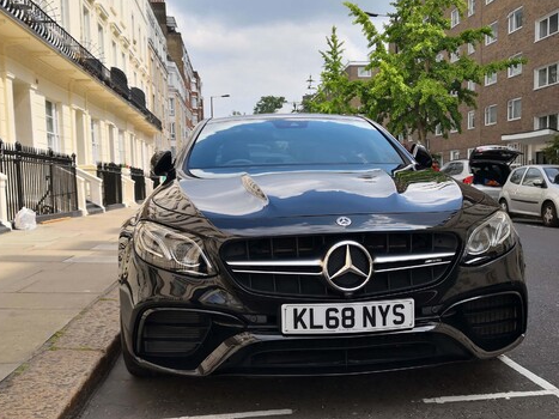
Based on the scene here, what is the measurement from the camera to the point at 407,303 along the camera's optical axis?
2536 mm

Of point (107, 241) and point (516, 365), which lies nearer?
point (516, 365)

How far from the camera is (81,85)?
2094cm

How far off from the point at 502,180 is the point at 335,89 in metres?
13.9

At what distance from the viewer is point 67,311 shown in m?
4.47

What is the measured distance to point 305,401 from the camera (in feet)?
9.40

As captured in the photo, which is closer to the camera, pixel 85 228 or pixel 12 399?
pixel 12 399

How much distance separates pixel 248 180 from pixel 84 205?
47.7ft

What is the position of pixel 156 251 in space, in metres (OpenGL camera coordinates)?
(-0.57, -0.20, -2.70)

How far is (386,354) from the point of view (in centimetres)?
259

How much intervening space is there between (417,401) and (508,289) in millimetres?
712

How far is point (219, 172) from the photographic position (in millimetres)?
3578

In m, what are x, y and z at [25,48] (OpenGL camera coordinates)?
(-6.71, 4.26, -15.70)

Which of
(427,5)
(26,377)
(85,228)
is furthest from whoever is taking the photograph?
(427,5)

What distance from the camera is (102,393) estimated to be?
312cm

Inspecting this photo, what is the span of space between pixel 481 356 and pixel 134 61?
3487 cm

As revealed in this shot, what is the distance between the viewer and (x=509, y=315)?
109 inches

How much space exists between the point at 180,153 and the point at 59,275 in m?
2.75

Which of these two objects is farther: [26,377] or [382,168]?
[382,168]

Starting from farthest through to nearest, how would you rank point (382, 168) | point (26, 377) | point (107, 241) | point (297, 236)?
1. point (107, 241)
2. point (382, 168)
3. point (26, 377)
4. point (297, 236)

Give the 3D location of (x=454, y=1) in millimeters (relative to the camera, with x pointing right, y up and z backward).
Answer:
(7368, 8752, -24107)

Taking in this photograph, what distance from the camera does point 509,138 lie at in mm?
29452

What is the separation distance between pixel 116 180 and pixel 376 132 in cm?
1909
